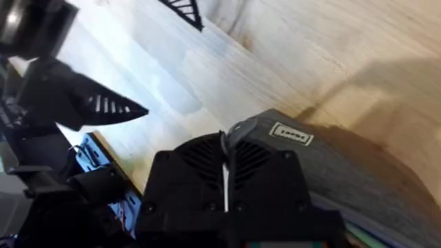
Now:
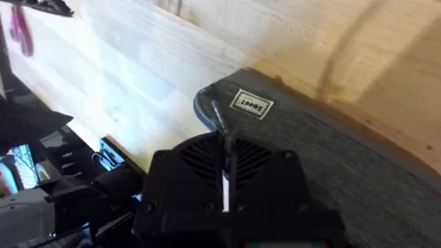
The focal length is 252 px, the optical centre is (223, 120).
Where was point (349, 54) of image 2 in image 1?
[401, 117]
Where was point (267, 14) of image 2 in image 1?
[327, 60]
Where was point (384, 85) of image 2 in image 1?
[428, 152]
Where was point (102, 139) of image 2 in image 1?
[88, 134]
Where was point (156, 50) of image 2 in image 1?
[192, 61]
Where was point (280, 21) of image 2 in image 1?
[340, 69]
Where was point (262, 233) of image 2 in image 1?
on the gripper
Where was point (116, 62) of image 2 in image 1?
[138, 60]
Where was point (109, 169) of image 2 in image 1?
[85, 167]
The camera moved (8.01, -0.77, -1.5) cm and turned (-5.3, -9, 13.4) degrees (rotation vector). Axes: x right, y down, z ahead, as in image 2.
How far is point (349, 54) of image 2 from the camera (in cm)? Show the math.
Same point in image 1: (401, 117)
Lens distortion: small
With the camera's turn undone = (401, 117) rotated by (5.3, 9, -13.4) degrees = (462, 39)
Disparity in x = 462 - 349 = 113 px
Pixels from centre = 462 - 223 = 239 px
Depth = (focal length × move right - pixels from centre × move ahead) / disparity = (252 × 8.01 - 239 × (-1.5)) / 113 = (2018.52 - (-358.5)) / 113 = 2377.02 / 113 = 21.0 cm
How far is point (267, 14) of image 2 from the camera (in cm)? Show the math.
Same point in image 1: (327, 60)
Lens distortion: small
With the camera's turn undone = (327, 60) rotated by (5.3, 9, -13.4) degrees = (359, -1)
Disparity in x = 359 - 267 = 92 px
Pixels from centre = 359 - 223 = 136 px
Depth = (focal length × move right - pixels from centre × move ahead) / disparity = (252 × 8.01 - 136 × (-1.5)) / 92 = (2018.52 - (-204)) / 92 = 2222.52 / 92 = 24.2 cm
